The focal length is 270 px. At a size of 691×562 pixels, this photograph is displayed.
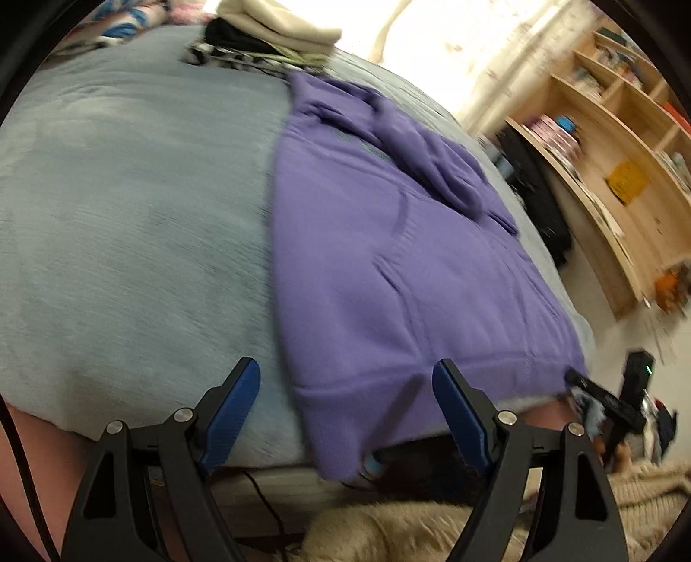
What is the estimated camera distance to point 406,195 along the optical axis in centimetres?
24.1

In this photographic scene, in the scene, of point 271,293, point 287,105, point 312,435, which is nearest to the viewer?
point 312,435

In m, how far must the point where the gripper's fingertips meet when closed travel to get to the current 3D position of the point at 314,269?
0.049

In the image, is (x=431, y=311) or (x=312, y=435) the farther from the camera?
(x=431, y=311)

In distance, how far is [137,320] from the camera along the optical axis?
0.287 ft

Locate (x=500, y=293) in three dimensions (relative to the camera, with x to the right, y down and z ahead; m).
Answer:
(0.143, -0.001, 0.217)

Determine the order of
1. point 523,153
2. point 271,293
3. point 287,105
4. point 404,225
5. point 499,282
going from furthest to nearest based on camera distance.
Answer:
1. point 523,153
2. point 287,105
3. point 499,282
4. point 404,225
5. point 271,293

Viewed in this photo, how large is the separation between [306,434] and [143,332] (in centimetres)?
8.3

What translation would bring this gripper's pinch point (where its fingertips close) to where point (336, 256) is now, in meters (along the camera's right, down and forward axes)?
(-0.004, -0.055, 0.014)

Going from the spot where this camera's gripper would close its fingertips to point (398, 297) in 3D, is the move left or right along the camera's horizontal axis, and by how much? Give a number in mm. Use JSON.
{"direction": "right", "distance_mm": 29}

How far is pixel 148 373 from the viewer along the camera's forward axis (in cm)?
8.1

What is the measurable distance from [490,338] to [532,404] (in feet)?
0.442

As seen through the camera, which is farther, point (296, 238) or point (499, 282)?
point (499, 282)

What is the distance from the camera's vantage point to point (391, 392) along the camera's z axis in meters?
0.116

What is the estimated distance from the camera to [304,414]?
0.104 m

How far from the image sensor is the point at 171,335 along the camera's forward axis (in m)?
0.094

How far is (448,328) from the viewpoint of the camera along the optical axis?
0.151 m

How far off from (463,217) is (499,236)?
127 mm

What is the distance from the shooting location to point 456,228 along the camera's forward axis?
248 millimetres

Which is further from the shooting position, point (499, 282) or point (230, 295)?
point (499, 282)

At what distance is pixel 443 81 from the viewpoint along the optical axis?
1043 millimetres

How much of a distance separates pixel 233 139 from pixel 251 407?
207 millimetres

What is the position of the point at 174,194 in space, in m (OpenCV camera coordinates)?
(-0.102, -0.060, 0.128)

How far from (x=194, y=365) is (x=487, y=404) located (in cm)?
11.2

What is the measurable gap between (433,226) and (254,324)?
0.176 m

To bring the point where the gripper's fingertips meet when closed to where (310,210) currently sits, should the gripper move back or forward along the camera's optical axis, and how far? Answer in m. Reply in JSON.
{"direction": "forward", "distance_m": 0.030}

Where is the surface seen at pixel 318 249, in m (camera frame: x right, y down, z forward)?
(-0.014, -0.024, 0.142)
